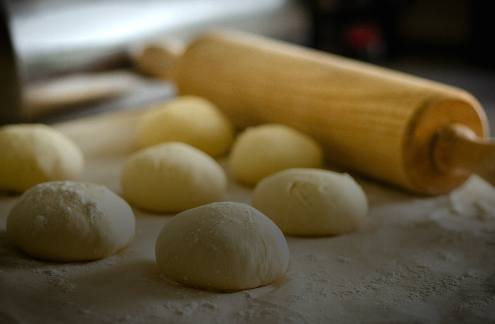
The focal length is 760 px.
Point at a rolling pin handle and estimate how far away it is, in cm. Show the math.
Location: (158, 58)
Edges: (133, 63), (185, 50)
Size in pixels = √((185 − 133)² + (63 − 50)²) = 54 px
Physical size ≈ 5.5 cm
Depth = focal length × physical size / size in pixels = 760 × 5.5 / 54 = 77.4 cm
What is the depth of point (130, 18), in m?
0.738
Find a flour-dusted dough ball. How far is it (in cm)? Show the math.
Location: (222, 248)
Edges: (156, 245), (288, 250)
Size in pixels = √((288 − 156)² + (250 − 245)²) = 132 px
Physical size ≈ 7.7 cm
Depth = focal length × physical size / size in pixels = 760 × 7.7 / 132 = 44.3 cm
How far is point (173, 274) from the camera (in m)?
0.448
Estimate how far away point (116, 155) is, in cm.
65.7
